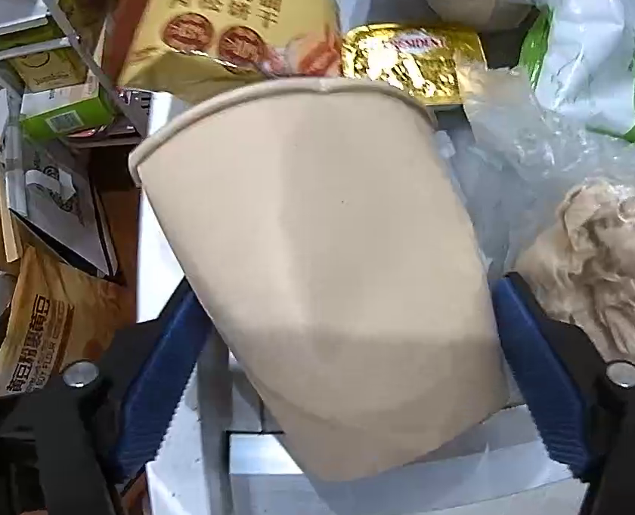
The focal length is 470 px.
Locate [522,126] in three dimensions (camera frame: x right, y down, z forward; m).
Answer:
(0.052, -0.032, 0.105)

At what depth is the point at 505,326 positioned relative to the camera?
0.101m

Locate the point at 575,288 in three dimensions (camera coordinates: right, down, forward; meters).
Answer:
(0.062, 0.010, 0.100)

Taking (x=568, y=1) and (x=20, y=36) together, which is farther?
(x=20, y=36)

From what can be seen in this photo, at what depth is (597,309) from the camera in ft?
0.324

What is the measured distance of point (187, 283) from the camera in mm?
109

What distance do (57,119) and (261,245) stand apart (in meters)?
0.685

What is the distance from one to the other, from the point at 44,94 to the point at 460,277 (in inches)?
28.38

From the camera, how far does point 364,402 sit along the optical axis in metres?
0.087

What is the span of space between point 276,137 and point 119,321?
2.611ft

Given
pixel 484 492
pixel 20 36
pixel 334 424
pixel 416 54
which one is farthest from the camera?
pixel 20 36

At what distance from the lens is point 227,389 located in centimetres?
13.7

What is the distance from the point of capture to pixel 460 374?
0.091 meters

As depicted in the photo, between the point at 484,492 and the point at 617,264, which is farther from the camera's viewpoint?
the point at 484,492

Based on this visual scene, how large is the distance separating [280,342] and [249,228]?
24 mm

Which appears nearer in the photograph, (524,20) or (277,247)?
(277,247)

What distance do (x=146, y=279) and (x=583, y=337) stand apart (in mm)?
113

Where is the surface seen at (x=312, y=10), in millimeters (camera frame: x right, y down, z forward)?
(-2, -71, 120)

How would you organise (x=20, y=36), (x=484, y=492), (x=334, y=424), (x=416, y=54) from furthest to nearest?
(x=20, y=36)
(x=416, y=54)
(x=484, y=492)
(x=334, y=424)

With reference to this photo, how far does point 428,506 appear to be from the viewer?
12.2 cm

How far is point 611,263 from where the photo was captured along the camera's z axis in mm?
93

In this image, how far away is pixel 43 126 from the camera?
24.36 inches

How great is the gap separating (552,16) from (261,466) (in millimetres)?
179
